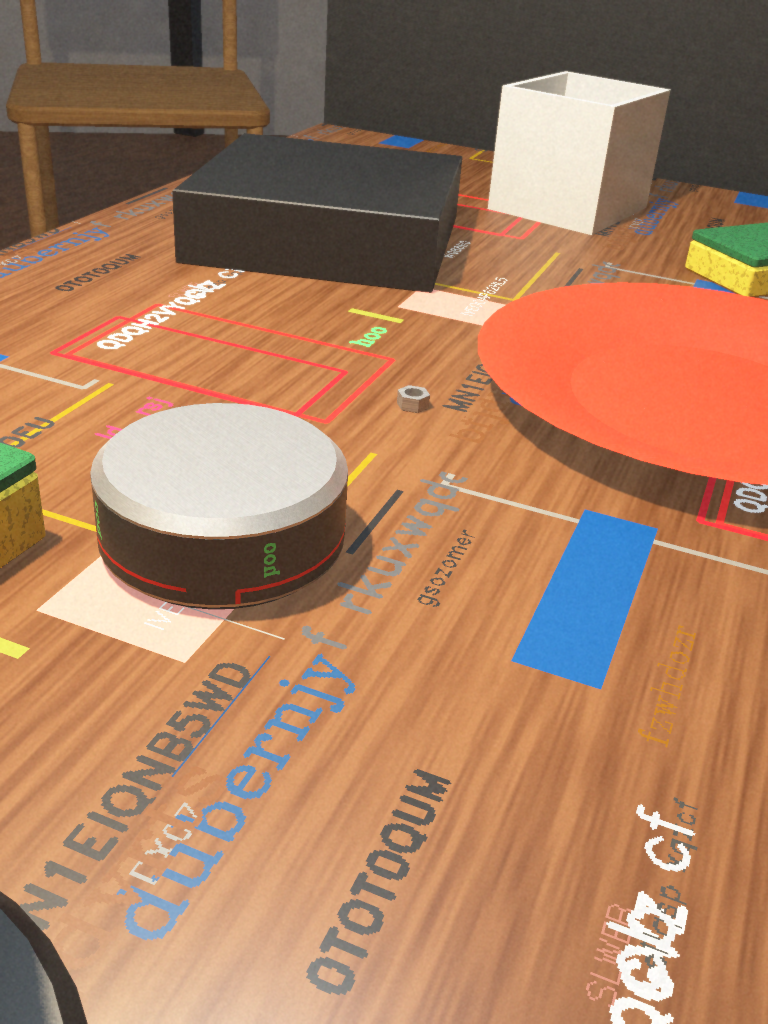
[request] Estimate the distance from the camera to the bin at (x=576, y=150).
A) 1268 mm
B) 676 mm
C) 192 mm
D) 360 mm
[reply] B
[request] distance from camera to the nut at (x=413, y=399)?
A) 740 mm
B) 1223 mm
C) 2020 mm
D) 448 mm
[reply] D
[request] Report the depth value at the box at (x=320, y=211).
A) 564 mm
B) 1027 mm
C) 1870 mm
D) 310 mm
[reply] A
